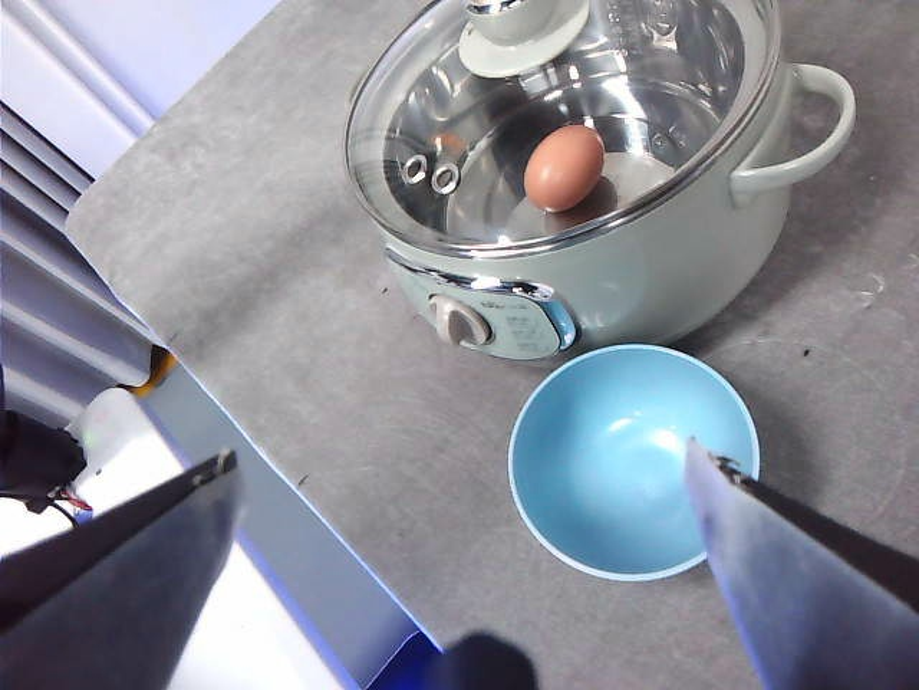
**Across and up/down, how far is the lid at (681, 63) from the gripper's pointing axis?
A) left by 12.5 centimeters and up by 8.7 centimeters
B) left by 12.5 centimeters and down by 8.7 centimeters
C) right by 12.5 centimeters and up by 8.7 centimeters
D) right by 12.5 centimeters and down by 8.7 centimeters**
C

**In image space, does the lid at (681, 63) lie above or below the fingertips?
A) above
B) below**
A

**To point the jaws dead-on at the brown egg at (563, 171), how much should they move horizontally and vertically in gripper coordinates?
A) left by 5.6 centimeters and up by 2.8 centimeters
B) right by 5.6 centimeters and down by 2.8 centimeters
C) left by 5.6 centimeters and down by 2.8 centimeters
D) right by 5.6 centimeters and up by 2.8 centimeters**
D

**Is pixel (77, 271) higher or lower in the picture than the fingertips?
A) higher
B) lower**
A

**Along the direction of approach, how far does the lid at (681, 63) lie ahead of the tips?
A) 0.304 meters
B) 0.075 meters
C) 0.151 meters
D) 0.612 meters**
A

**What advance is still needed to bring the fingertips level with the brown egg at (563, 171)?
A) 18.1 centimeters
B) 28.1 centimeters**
B

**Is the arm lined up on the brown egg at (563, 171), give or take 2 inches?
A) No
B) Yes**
A

